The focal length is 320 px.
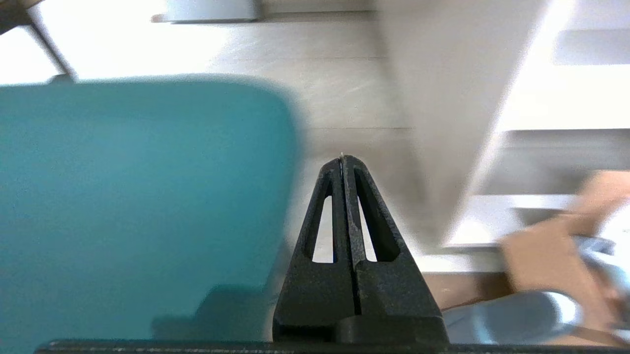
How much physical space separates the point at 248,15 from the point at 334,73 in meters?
0.862

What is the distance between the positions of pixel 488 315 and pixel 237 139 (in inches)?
24.09

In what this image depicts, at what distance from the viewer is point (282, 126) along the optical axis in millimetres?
247

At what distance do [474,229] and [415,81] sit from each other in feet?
1.591

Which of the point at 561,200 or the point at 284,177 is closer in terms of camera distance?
the point at 284,177

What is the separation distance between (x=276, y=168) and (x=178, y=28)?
7.025 ft

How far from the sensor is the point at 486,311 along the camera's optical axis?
0.614 metres

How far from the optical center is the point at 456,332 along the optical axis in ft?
2.028

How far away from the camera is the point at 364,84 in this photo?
1.404m

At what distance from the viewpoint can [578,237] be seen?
0.618m

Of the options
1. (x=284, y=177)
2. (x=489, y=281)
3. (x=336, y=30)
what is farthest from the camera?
(x=336, y=30)

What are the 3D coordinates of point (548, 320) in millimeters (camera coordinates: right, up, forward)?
(389, -240, 525)

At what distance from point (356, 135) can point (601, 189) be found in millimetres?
747

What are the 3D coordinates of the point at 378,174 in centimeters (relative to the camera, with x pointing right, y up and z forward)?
(20.1, 1.2, 103.9)

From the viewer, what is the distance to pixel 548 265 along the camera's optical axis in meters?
0.593

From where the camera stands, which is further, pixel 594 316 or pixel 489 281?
pixel 489 281

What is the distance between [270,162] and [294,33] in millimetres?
1779

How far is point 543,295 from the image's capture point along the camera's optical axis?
560 millimetres

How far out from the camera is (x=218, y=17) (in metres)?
1.970

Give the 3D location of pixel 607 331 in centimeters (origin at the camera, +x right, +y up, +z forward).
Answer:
(44.3, -23.5, 47.8)

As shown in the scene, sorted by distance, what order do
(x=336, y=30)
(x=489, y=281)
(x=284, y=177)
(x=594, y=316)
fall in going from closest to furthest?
(x=284, y=177) < (x=594, y=316) < (x=489, y=281) < (x=336, y=30)

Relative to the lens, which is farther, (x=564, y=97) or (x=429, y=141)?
(x=429, y=141)

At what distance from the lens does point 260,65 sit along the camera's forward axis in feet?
5.207
